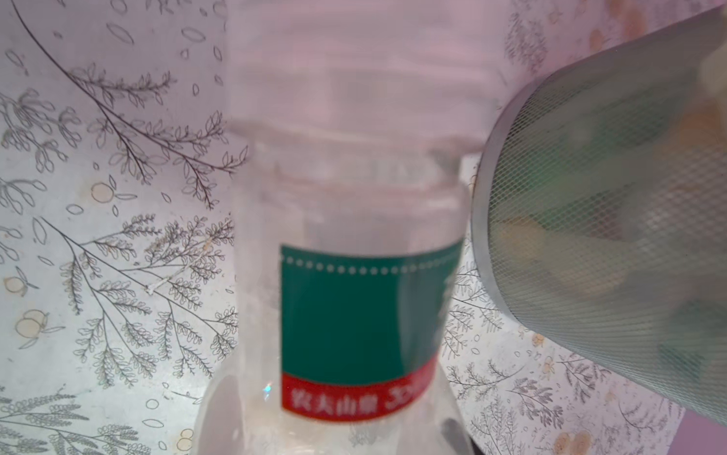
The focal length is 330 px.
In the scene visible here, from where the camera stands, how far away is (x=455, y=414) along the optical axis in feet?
0.89

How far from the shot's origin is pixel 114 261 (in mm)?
155

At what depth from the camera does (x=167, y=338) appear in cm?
17.0

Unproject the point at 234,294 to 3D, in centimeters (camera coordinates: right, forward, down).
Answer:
(-7.5, 18.4, 3.7)

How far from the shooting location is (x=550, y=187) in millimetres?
197

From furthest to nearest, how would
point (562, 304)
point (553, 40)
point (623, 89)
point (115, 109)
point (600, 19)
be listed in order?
point (600, 19) > point (553, 40) > point (562, 304) > point (623, 89) > point (115, 109)

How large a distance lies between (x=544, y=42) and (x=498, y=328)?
215mm

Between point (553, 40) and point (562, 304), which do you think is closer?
point (562, 304)

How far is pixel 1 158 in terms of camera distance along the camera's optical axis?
5.24 inches

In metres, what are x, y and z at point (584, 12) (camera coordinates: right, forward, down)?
(0.175, 0.281, -0.159)

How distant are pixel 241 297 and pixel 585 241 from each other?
0.628 feet

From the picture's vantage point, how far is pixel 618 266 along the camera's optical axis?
0.17 metres

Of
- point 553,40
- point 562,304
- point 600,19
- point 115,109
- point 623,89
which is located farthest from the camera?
point 600,19

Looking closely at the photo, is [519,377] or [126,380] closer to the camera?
[126,380]

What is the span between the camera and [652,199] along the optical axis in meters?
0.15

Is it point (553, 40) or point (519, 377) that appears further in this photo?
point (519, 377)

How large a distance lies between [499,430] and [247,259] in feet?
0.91

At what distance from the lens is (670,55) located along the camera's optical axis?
167 mm

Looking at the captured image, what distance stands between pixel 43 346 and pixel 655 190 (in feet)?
0.95

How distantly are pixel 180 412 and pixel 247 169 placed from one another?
0.444ft

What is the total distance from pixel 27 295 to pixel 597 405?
1.663ft

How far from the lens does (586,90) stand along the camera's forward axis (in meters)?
0.20

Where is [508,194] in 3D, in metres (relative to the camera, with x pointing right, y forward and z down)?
(0.094, 0.223, -0.020)
